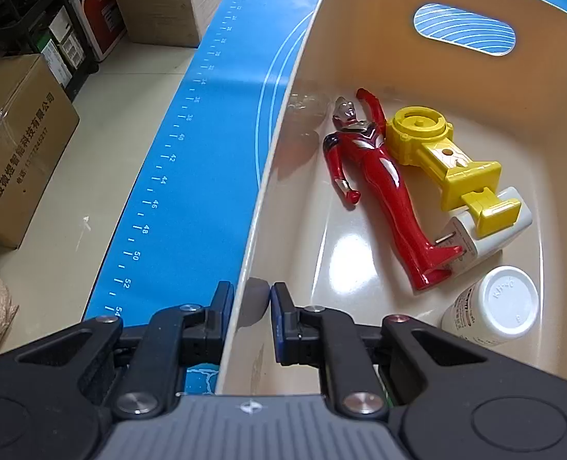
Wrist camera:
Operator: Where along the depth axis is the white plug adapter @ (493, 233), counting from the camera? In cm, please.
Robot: It's about 19.2 centimeters away.
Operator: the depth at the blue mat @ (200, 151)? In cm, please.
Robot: About 27.2 centimeters.
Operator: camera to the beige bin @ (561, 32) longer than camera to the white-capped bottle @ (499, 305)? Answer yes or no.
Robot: Yes.
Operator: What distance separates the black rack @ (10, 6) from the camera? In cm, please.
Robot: Depth: 57.9 centimeters.
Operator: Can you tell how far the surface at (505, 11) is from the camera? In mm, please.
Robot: Looks like 202 millimeters.
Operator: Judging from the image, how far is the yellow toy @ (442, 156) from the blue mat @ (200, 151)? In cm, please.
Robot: Close to 16.7 centimeters.
